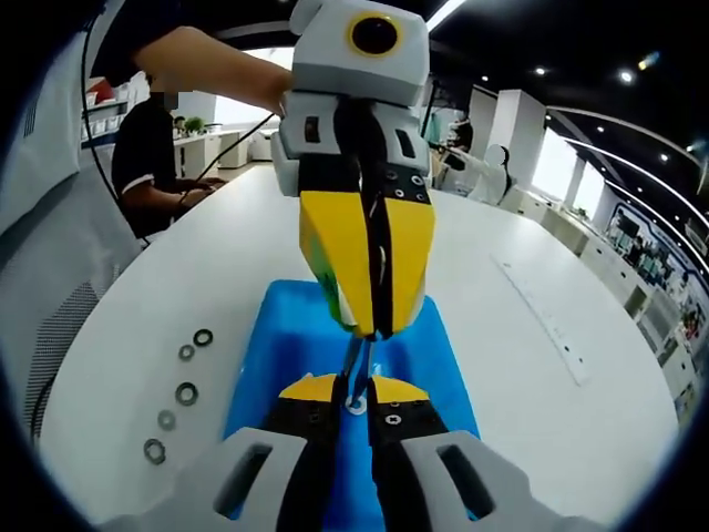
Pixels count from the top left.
The container at <278, 334> lies at roughly 0.171 m from the camera.
Compared with the spot at <479, 426>, the power strip at <543, 321> is farther from the lens by 0.119 m.
Measured from the camera, the spot at <360, 98> is 0.112 m away.
The estimated depth of the spot at <170, 294> from the camera is 0.190 m.
